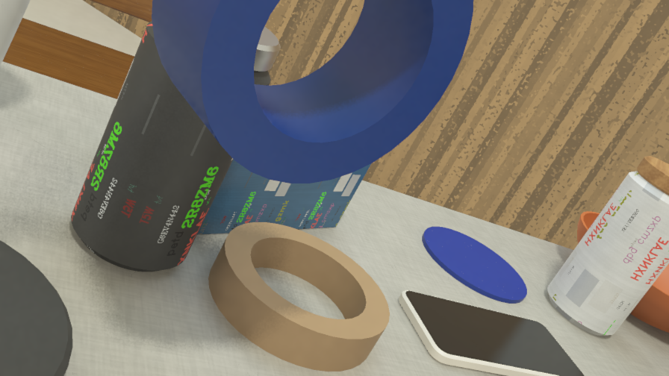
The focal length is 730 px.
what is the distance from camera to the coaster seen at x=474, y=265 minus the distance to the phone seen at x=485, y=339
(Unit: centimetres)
roughly 12.2 cm
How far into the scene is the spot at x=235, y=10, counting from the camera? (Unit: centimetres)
roughly 23.4 cm
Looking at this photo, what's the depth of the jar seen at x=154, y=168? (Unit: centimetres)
roughly 36.7 cm
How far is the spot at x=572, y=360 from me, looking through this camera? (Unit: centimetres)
roughly 54.7 cm
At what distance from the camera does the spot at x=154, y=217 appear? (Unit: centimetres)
roughly 37.9 cm
